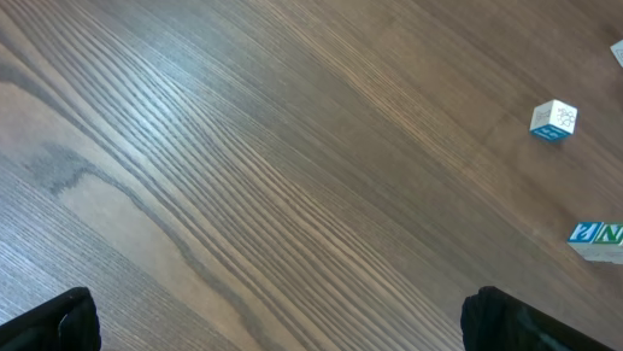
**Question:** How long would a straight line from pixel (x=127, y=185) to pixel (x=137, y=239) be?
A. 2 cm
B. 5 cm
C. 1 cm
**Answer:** B. 5 cm

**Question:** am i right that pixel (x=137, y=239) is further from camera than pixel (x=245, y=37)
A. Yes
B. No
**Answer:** B. No

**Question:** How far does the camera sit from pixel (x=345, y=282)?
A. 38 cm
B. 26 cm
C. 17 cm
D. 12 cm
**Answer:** A. 38 cm

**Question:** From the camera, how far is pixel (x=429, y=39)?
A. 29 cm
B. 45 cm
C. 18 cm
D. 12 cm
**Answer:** B. 45 cm

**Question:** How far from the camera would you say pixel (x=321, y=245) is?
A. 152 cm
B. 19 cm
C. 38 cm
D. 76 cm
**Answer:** C. 38 cm

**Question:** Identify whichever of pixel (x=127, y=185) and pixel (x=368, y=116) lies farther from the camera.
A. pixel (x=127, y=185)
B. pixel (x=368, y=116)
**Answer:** B. pixel (x=368, y=116)

